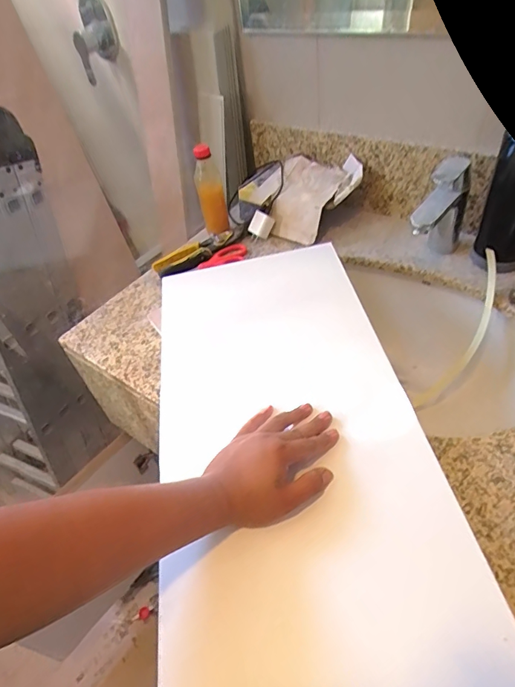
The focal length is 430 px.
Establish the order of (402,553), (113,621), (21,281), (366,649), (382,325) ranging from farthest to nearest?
(113,621) → (21,281) → (382,325) → (402,553) → (366,649)

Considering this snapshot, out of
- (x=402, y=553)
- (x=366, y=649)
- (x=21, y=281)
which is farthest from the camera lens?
(x=21, y=281)

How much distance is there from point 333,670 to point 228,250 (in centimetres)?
66.9

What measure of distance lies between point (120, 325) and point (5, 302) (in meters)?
0.400

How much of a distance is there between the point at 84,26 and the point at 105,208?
18.43 inches

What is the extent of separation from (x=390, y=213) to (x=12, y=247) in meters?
0.817

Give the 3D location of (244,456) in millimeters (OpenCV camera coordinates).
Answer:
(-13, 115, 435)

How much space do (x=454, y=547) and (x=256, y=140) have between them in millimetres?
845

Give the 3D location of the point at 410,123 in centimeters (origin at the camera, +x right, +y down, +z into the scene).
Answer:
(26.1, -37.6, 73.3)

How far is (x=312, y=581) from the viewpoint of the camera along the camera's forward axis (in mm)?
402

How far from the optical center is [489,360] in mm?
728

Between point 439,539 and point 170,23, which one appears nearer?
point 439,539

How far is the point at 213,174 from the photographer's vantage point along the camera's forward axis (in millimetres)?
820

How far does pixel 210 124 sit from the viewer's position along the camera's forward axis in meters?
0.911

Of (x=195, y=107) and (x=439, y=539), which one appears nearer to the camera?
(x=439, y=539)

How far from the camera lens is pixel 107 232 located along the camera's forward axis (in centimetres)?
89.7

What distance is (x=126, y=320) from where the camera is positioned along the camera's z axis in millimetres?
742

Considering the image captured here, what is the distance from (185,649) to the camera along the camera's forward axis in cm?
37.2

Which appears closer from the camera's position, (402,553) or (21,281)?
(402,553)

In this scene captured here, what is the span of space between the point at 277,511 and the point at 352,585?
0.306 feet

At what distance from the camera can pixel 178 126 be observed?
927 millimetres

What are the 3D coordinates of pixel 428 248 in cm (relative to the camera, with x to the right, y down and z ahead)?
(30.6, -17.0, 77.1)

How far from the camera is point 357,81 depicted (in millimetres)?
774
